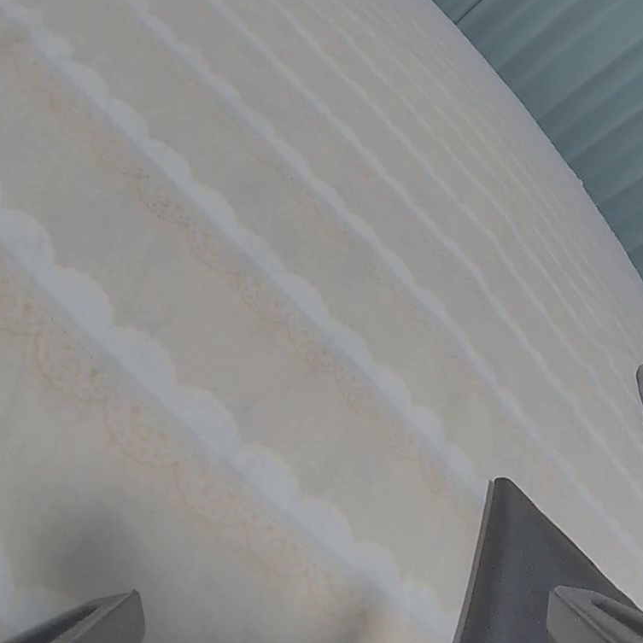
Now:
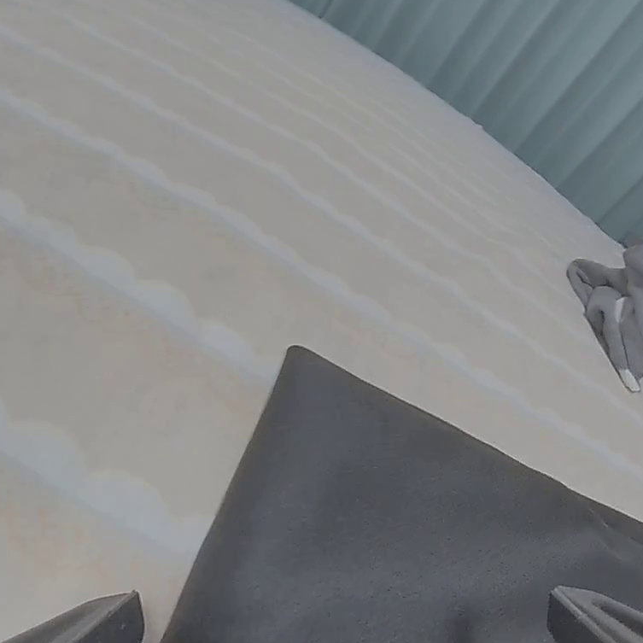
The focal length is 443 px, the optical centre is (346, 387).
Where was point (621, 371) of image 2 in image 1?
out of view
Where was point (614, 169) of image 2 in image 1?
out of view
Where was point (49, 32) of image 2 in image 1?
[279, 38]
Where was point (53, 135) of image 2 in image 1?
[323, 209]
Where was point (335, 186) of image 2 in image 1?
[507, 289]
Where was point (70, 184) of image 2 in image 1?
[349, 283]
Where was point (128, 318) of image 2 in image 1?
[408, 445]
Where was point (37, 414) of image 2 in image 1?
[367, 537]
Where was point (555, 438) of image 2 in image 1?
[614, 546]
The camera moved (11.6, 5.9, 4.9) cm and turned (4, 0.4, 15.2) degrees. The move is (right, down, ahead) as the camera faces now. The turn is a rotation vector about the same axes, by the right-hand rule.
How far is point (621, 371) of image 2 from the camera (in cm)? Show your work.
Match in image 1: out of view, so can't triangulate
Depth ≈ 41.1 cm
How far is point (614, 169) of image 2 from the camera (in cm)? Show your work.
Match in image 1: out of view, so can't triangulate
Depth ≈ 129.3 cm
